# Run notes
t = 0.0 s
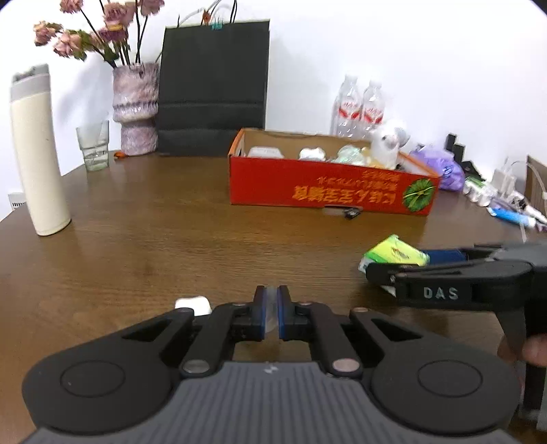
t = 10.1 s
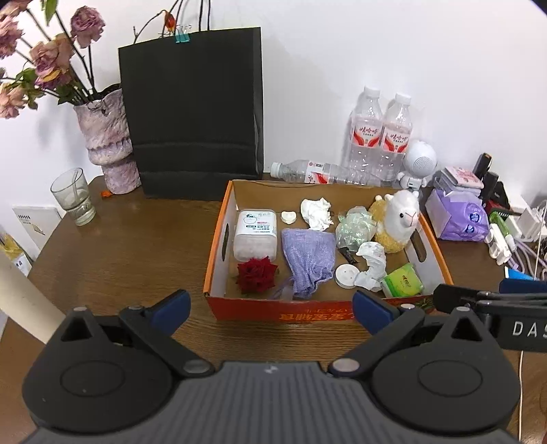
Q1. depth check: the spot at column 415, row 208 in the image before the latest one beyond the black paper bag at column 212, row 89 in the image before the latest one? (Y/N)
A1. N

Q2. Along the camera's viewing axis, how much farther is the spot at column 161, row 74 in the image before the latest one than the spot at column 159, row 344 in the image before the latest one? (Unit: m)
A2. How much farther the spot at column 161, row 74 in the image before the latest one is than the spot at column 159, row 344 in the image before the latest one from the camera: 0.394m.

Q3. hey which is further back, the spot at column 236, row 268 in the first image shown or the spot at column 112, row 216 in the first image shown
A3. Checking the spot at column 236, row 268 in the first image shown against the spot at column 112, row 216 in the first image shown, the farther from the camera turns out to be the spot at column 112, row 216 in the first image shown.

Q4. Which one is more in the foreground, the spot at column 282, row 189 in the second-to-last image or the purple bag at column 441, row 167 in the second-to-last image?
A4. When the spot at column 282, row 189 in the second-to-last image and the purple bag at column 441, row 167 in the second-to-last image are compared by distance to the camera, the closer is the spot at column 282, row 189 in the second-to-last image.

